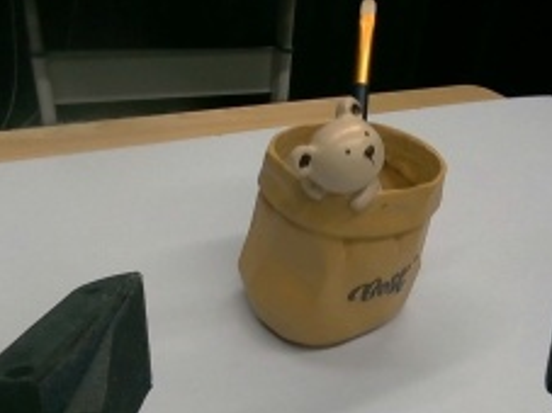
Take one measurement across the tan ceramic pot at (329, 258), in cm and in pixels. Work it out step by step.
Real size: about 7.3 cm
Edge pixels: (253, 212), (418, 253)
Size in pixels = sqrt((418 - 253)^2 + (253 - 212)^2) = 170 px
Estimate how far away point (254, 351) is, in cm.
23.2
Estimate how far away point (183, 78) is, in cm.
167.1
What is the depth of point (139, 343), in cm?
9.2
